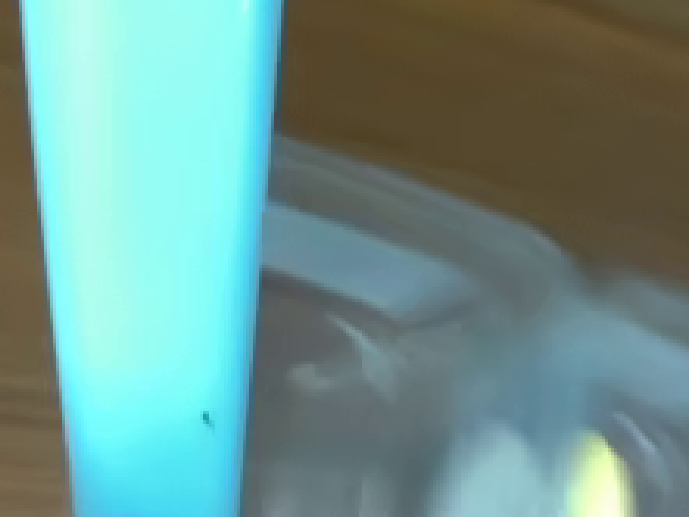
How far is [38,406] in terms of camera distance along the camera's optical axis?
35.1cm

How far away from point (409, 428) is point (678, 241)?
169mm

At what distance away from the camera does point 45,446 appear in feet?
1.144

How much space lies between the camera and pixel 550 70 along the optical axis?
49.0 cm

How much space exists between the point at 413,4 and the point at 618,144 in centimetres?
11.6

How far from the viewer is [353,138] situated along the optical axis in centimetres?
43.5

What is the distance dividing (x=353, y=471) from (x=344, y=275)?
0.251 ft

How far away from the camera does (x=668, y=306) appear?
1.582 ft

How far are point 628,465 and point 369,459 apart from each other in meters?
0.118

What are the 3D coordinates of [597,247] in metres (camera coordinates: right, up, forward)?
(0.109, 0.004, 0.475)

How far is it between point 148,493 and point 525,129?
0.411 meters

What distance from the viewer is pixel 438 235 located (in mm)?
349

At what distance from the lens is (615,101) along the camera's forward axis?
501 millimetres

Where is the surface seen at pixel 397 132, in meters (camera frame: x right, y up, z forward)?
(0.020, 0.054, 0.446)

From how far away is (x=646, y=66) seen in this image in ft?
1.691

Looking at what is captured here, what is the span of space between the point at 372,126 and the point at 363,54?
33 millimetres

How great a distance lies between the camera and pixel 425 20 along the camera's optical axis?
46.7cm

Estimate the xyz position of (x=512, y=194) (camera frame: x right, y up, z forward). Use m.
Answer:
(0.071, 0.028, 0.463)
